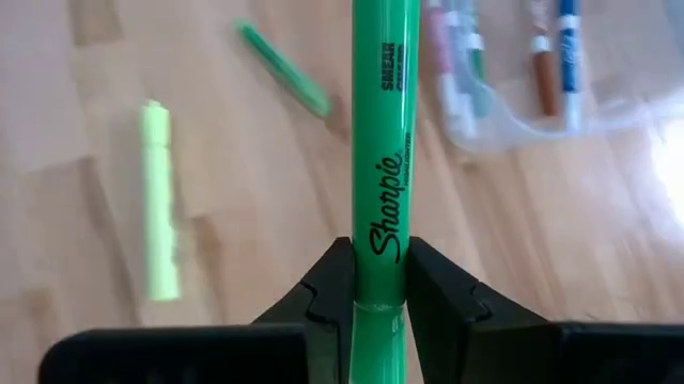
Q1. Tell me how far into the scene the surface at [290, 31] sits, measured from the camera.
A1. It's roughly 9.3 in from the lens.

Q2. Quick one: depth of the surface at [552, 72]?
A2. Looks like 10.2 in.

Q3. The surface at [158, 79]: less than 4 in from camera? (yes/no)
A3. No.

